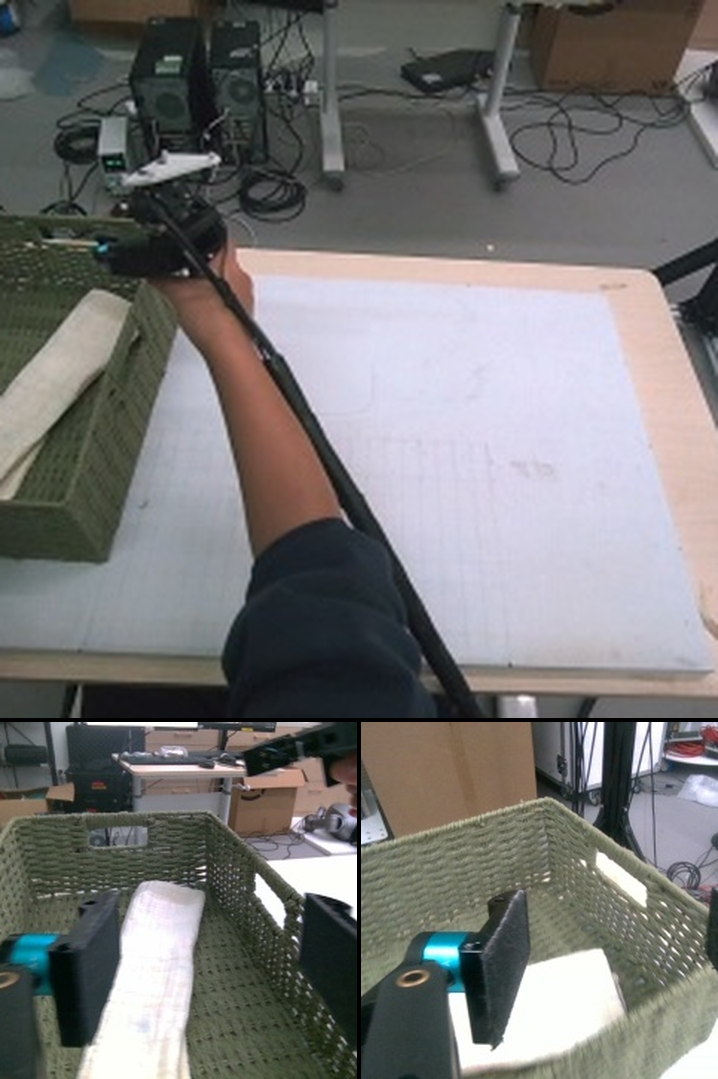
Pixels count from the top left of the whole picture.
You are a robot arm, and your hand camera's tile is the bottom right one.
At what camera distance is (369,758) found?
4.583ft

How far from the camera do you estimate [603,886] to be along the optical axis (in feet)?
1.051

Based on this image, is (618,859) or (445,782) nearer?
(618,859)

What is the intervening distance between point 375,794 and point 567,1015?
7.056ft

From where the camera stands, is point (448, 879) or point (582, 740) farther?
point (582, 740)

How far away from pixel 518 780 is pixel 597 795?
63.0 cm

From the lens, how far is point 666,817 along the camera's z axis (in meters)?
1.935

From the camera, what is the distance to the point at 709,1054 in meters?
0.250

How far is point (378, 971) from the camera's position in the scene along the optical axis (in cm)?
34.7

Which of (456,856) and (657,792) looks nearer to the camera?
(456,856)

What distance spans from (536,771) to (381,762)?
115.7cm

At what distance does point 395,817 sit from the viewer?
1587 mm

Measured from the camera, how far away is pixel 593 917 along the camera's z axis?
35.7 centimetres

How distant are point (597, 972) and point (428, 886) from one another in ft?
0.641

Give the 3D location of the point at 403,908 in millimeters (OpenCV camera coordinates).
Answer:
(-137, 8, 354)

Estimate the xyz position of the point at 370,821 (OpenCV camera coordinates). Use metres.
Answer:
(-0.857, -0.411, 1.796)

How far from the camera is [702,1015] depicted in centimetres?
21.3
